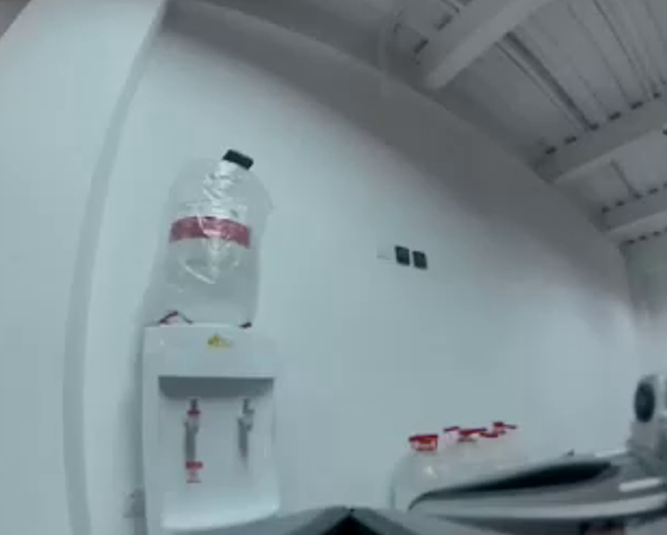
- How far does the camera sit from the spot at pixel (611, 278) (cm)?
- Depth: 327.0cm.
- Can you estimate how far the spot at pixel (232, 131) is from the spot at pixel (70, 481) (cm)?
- About 132.7cm.
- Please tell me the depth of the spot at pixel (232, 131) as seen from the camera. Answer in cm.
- The camera is 132.4cm from the spot at pixel (232, 131).
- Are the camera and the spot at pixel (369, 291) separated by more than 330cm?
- no
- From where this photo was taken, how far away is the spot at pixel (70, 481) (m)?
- 0.511m.
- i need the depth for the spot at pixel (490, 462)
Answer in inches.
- Depth: 45.7in.
